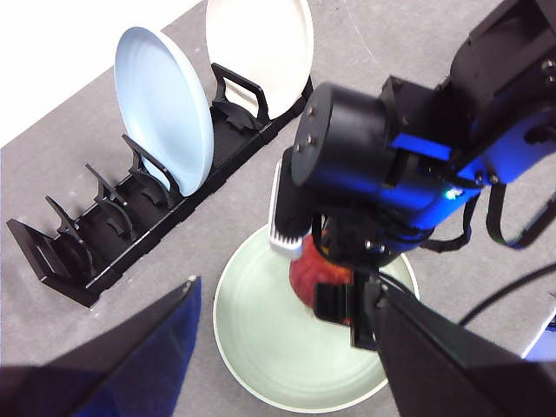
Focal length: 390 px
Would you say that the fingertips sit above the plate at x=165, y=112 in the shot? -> no
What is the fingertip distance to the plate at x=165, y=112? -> 417 millimetres
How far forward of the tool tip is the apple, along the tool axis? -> 188 millimetres
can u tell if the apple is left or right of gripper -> right
